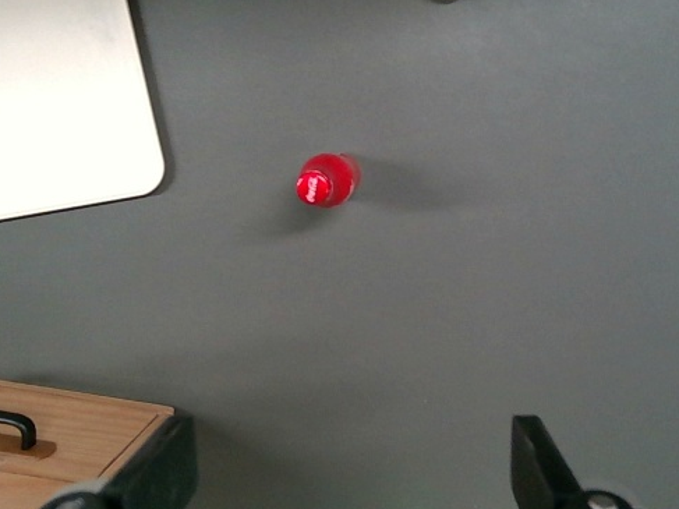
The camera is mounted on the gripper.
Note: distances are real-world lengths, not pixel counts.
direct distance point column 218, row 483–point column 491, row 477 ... 0.347 m
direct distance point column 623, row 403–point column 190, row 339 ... 0.535 m
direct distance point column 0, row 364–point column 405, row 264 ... 0.514 m
